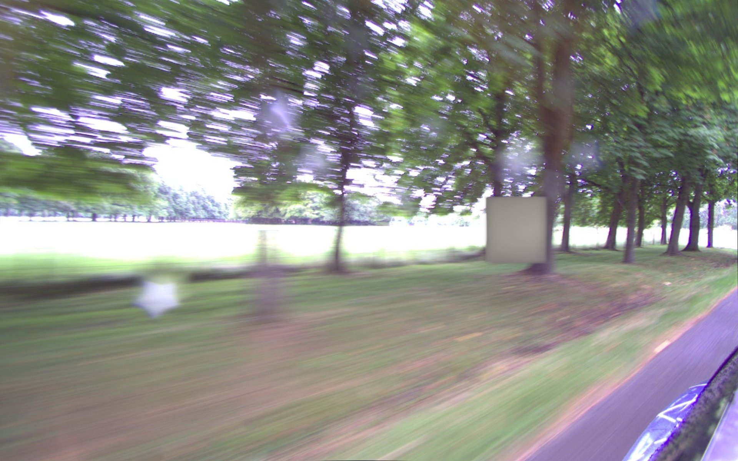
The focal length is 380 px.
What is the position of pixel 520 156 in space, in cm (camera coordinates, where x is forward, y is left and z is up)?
(2536, -1038, 444)

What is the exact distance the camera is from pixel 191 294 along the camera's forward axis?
8.47m

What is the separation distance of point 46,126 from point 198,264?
186 inches

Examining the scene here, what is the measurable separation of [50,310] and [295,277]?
552 cm

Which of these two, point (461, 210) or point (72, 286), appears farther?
point (461, 210)

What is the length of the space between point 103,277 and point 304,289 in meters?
4.68

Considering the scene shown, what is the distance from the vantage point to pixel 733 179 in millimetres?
34013

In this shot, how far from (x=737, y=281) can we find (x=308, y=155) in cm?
1493

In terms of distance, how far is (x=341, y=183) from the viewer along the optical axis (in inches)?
492

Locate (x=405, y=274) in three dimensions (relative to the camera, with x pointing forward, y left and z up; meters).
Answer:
(12.47, -1.35, -1.53)

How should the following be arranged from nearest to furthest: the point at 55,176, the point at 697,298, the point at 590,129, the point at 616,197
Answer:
the point at 697,298
the point at 55,176
the point at 590,129
the point at 616,197

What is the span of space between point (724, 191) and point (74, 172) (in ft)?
155

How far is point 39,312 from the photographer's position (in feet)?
22.5

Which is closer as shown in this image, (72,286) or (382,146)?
(72,286)

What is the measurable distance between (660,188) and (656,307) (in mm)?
38066

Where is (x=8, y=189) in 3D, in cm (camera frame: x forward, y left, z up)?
(1063, 990, 99)

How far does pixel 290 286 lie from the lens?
972 centimetres

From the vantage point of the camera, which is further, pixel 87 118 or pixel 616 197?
pixel 616 197

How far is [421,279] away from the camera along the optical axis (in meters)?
11.2

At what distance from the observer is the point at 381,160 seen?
49.3ft

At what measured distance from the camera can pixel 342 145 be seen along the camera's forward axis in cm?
1255

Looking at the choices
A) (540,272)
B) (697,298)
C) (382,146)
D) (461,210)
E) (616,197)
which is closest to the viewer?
(697,298)

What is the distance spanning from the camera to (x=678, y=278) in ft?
47.9
